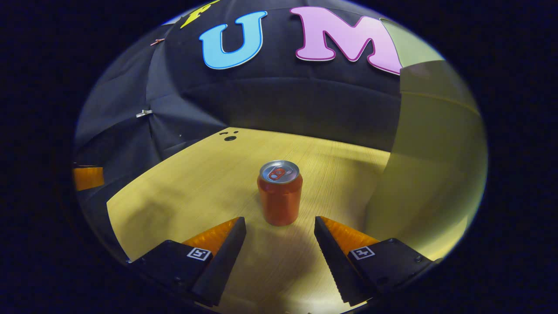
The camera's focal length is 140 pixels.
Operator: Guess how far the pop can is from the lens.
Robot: 17.5cm
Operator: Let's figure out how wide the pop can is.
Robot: 5.6cm
